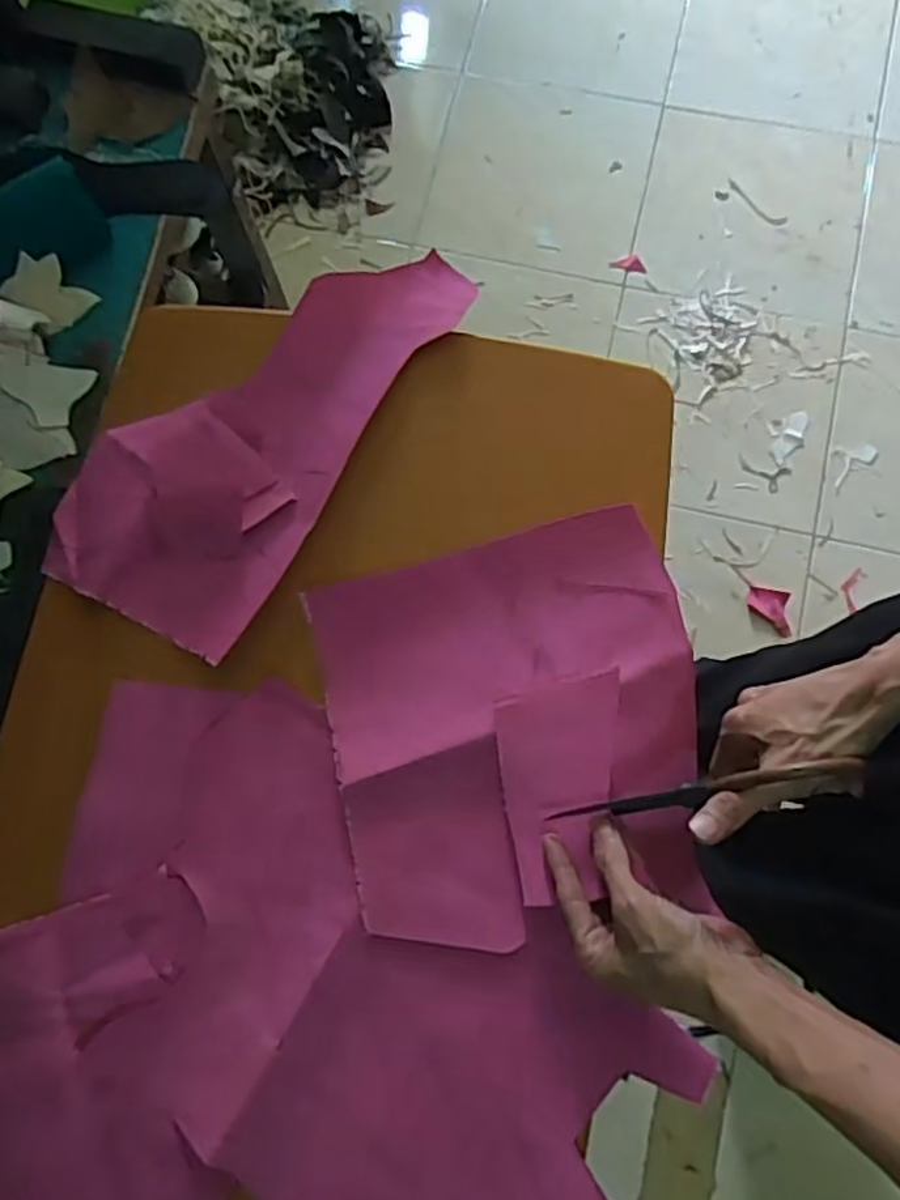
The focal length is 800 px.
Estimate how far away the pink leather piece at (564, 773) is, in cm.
56.4
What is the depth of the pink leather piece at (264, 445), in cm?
66.8
